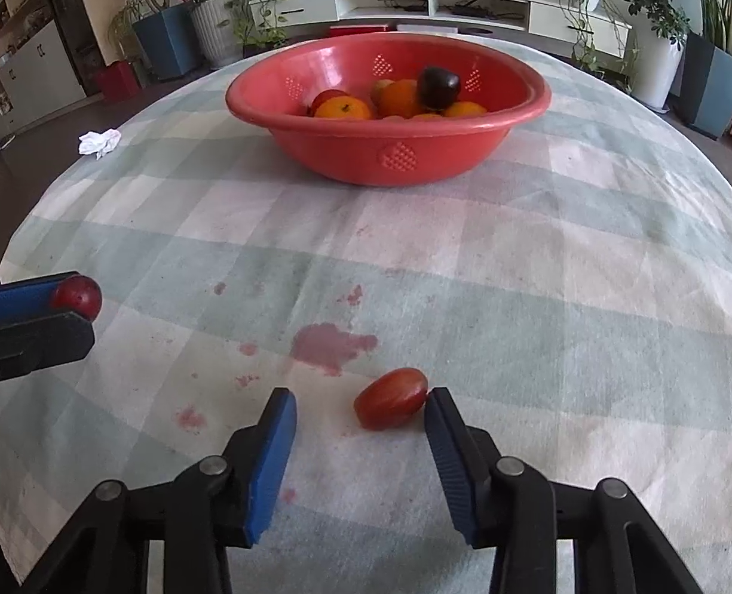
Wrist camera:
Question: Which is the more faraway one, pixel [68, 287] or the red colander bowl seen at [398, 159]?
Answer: the red colander bowl seen at [398, 159]

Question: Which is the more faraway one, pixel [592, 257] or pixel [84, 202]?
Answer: pixel [84, 202]

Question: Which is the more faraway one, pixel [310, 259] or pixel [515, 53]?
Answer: pixel [515, 53]

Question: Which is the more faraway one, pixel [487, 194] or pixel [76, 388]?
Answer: pixel [487, 194]

